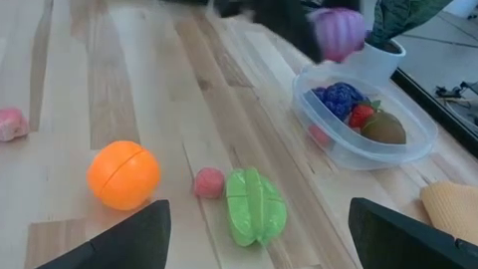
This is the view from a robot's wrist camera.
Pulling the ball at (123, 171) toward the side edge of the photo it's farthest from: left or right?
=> right
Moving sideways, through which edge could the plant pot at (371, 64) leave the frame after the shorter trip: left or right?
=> right
